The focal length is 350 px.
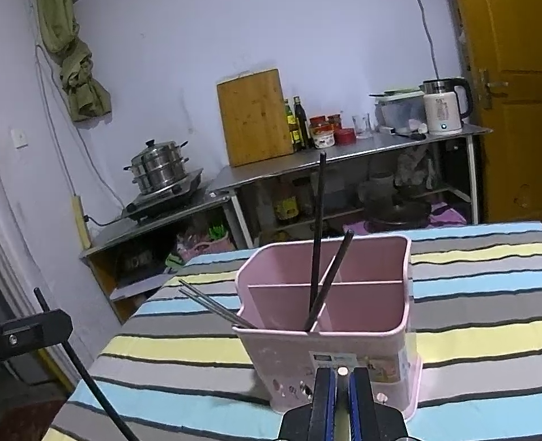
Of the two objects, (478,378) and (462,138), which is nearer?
(478,378)

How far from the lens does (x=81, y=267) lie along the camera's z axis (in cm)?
139.2

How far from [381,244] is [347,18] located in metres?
1.652

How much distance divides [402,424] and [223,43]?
182.5cm

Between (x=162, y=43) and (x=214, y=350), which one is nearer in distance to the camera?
(x=214, y=350)

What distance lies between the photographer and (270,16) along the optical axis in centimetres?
154.9

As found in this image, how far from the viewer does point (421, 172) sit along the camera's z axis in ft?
5.333

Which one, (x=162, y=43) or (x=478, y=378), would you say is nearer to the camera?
(x=478, y=378)

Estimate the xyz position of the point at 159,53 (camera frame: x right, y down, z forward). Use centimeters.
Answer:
(-60.6, -88.2, 161.1)

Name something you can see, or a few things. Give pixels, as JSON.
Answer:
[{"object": "pale chopstick", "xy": [341, 373]}]

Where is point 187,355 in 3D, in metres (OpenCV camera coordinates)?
(-0.120, 0.177, 0.443)

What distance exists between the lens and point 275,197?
1.693 metres

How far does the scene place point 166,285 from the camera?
0.690 meters

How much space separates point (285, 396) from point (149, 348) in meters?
0.281

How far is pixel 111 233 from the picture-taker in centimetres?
149.8

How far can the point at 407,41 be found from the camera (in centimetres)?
155.4

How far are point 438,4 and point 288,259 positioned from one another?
1.865m

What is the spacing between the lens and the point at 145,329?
54.1 cm
